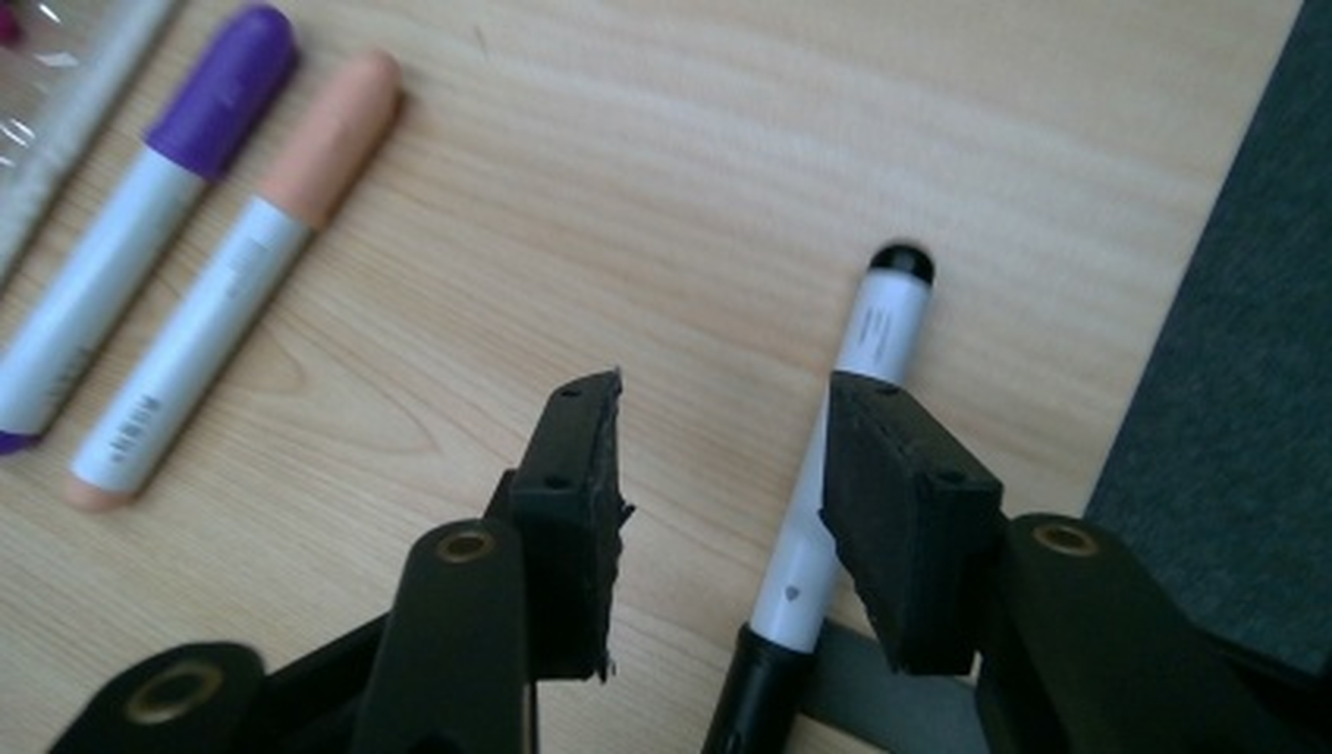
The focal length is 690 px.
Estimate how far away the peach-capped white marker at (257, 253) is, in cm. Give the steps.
Actual span ≈ 13.5 cm
Opposite edges: (86, 508), (389, 57)
Span in pixels = √((389 - 86)² + (508 - 57)²) = 543 px
Distance = focal length × actual span / span in pixels = 690 × 13.5 / 543 = 17.2 cm
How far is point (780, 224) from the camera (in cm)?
16.5
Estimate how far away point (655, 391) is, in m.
0.16
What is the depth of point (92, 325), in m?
0.17
